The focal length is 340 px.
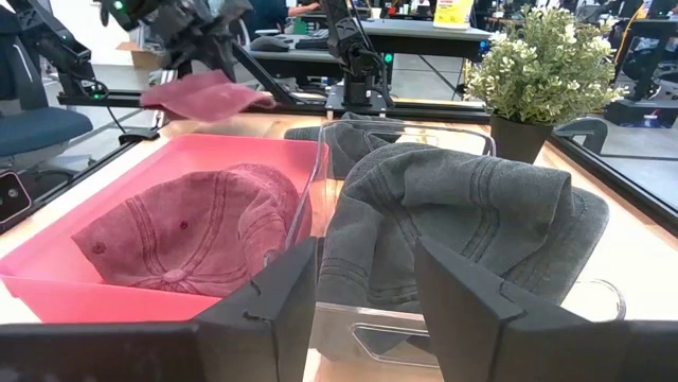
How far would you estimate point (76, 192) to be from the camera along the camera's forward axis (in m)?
0.43

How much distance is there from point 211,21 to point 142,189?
319 millimetres

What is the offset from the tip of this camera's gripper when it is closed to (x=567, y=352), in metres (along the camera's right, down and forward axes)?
(0.022, 0.004, -0.062)

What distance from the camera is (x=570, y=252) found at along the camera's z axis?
0.635ft

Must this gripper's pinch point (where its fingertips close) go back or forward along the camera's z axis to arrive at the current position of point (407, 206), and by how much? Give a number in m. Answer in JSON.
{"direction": "forward", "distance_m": 0.122}

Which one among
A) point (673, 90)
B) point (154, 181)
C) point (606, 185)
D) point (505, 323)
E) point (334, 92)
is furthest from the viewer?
point (673, 90)

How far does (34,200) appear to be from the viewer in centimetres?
40.9

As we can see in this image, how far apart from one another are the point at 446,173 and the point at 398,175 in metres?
0.03

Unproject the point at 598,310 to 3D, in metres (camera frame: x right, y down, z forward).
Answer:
(0.226, 0.101, 0.293)

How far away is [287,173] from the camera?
0.42 meters

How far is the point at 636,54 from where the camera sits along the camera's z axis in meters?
3.39

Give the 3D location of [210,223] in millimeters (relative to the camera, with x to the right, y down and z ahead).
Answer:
(-118, 29, 325)

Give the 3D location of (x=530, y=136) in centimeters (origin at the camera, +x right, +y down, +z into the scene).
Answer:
(27.4, -7.9, 48.1)

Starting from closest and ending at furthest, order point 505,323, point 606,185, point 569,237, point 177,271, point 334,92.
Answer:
point 505,323
point 569,237
point 177,271
point 606,185
point 334,92

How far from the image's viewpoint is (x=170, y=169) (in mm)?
397

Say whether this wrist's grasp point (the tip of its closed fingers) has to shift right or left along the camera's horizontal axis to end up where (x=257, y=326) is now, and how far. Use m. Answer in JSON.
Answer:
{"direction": "left", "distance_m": 0.023}

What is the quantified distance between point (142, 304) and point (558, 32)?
0.51 metres

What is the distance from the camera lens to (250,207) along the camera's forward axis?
314 millimetres

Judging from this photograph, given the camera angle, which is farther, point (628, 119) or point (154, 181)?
point (628, 119)

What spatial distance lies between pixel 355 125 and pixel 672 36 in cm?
442.4

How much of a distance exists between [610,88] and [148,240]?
552 millimetres

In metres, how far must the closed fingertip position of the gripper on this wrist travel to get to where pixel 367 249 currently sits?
0.11

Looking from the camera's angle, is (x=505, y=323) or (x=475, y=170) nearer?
(x=505, y=323)

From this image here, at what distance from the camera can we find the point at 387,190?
0.759 feet

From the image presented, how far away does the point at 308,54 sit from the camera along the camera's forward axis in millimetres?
1044

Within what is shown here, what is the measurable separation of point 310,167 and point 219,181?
123 millimetres

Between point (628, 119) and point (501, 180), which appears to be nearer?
point (501, 180)
